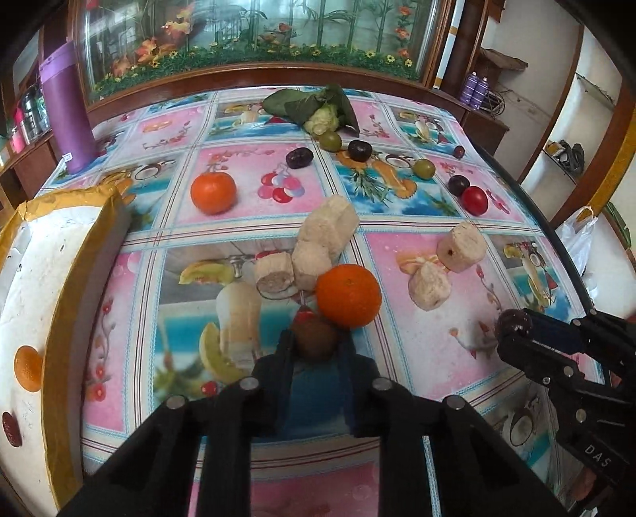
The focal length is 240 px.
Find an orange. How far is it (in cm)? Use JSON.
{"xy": [348, 294], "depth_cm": 11.6}
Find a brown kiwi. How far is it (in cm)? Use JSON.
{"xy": [314, 341], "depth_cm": 11.1}
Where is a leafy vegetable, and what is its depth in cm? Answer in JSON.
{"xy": [318, 107], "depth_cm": 23.9}
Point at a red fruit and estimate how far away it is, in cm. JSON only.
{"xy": [474, 201], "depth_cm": 20.7}
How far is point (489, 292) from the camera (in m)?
0.164
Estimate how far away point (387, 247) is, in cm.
17.4
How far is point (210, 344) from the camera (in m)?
0.121
